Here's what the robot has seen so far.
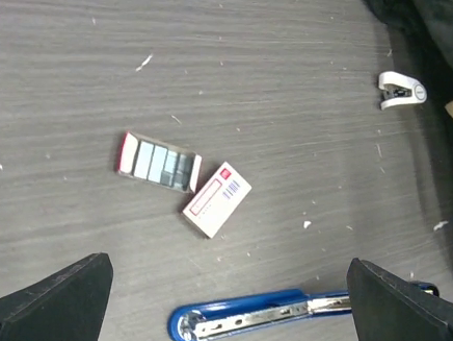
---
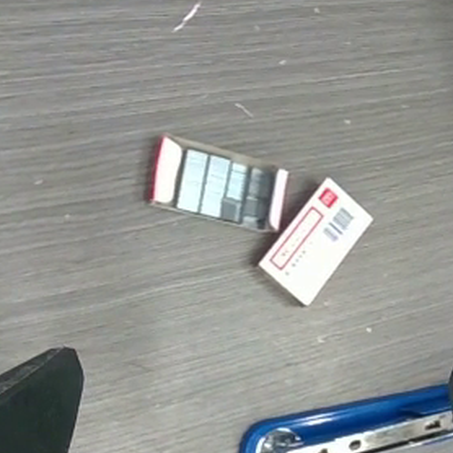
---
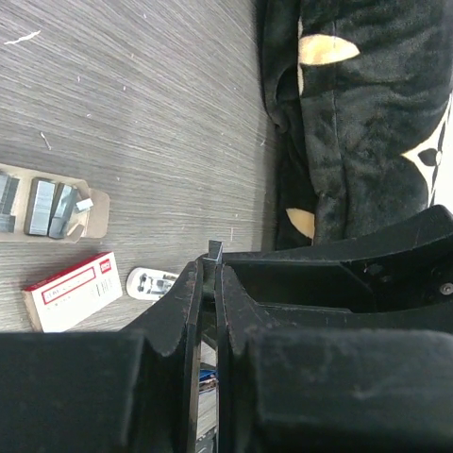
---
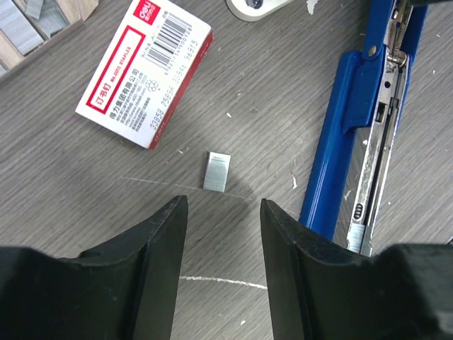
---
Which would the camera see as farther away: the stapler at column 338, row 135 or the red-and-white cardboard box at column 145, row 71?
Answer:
the stapler
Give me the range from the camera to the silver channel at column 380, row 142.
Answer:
about 15.0 cm
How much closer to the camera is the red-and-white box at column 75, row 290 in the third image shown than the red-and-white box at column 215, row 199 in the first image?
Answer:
14.0 cm
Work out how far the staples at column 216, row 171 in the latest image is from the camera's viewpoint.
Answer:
about 16.1 cm
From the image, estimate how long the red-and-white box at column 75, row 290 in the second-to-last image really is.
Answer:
about 6.8 cm
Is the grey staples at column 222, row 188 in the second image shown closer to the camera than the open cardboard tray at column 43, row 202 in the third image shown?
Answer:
no
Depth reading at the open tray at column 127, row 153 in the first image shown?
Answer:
about 36.4 cm
